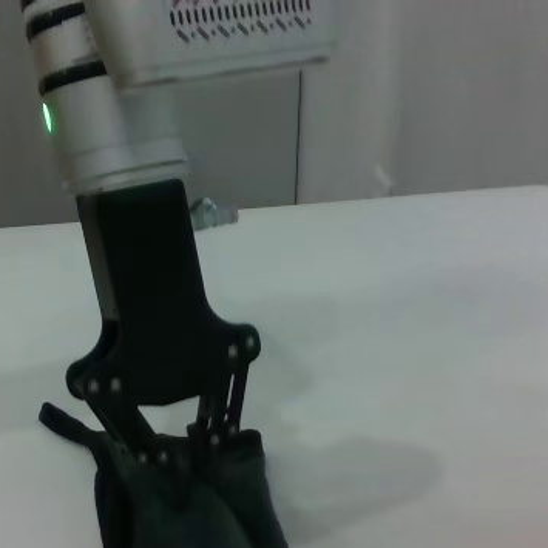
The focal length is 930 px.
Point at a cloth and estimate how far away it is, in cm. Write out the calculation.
Pixel: (193, 541)
Opposite edges: (103, 538), (267, 483)
Apparent size = sqrt((267 - 103)^2 + (538 - 483)^2) = 173 px
True size: about 8.2 cm
Depth = focal length * true size / apparent size = 930 * 8.2 / 173 = 44.1 cm
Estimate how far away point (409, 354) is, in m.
0.571
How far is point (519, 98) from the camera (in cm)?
115.6
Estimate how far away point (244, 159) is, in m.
1.791
